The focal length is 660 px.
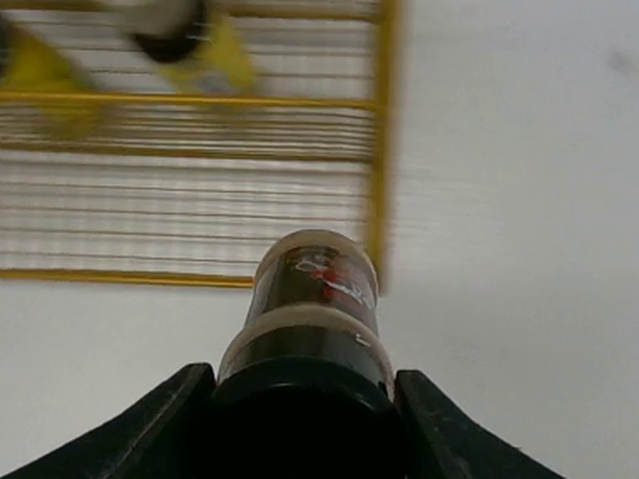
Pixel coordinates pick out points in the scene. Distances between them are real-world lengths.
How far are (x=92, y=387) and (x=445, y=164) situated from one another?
10.17 inches

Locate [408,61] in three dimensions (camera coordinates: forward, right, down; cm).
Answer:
(40.5, 5.4, -10.6)

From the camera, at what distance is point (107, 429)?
100 millimetres

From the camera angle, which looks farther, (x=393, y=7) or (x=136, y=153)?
(x=136, y=153)

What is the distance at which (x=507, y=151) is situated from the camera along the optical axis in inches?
15.72

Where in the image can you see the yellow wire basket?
(136, 92)

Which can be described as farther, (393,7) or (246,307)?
(246,307)

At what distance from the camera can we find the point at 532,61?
401mm

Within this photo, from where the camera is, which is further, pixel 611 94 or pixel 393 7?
pixel 611 94

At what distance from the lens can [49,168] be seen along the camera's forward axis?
1.345ft

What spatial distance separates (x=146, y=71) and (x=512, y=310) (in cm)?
26.5

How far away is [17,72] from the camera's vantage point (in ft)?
0.895

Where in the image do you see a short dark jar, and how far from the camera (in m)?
(318, 285), 0.158 m

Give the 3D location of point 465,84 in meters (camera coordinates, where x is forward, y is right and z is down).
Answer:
(0.402, 0.088, -0.092)

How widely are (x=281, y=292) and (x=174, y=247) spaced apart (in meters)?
0.263

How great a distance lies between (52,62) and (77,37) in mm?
124

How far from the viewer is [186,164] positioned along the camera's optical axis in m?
0.405

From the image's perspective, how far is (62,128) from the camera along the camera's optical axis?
0.340m

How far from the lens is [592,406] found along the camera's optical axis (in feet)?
1.278
